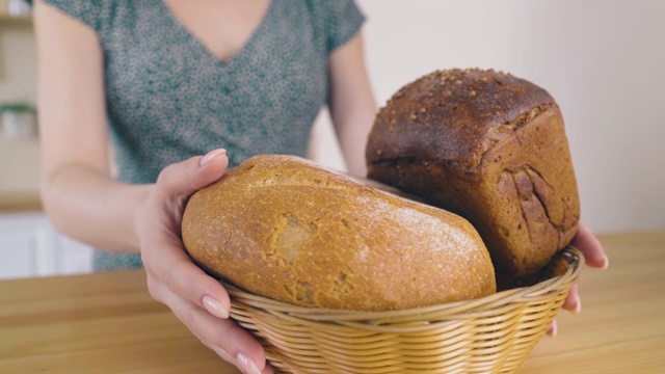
**Give me the longest visible dimension of the basket rim.
A: 968 millimetres
B: 250 millimetres
C: 492 millimetres**
B

